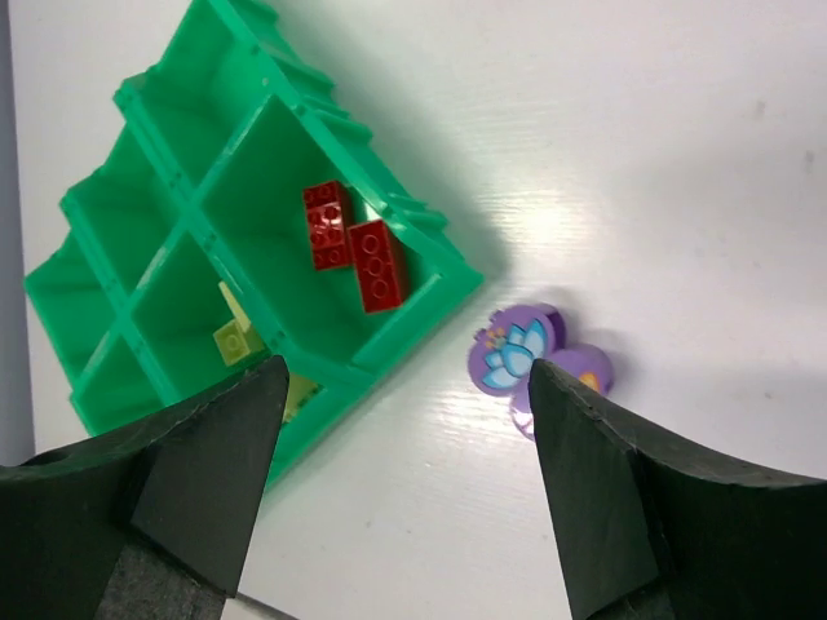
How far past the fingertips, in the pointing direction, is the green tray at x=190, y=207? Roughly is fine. about 20 cm
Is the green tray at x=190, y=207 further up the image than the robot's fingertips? yes
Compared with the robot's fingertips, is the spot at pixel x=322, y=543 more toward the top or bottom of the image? bottom
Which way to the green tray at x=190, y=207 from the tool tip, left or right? left
